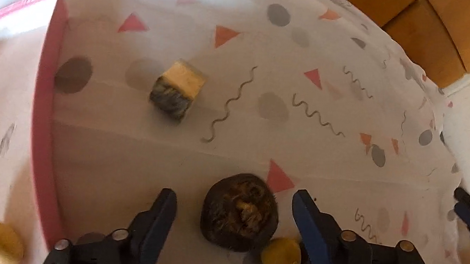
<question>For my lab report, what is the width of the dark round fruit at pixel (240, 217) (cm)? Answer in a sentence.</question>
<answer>The estimated width of the dark round fruit at pixel (240, 217) is 4.5 centimetres.</answer>
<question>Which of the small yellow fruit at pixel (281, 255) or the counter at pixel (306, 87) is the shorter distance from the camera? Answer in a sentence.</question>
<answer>When the small yellow fruit at pixel (281, 255) and the counter are compared by distance to the camera, the closer is the small yellow fruit.</answer>
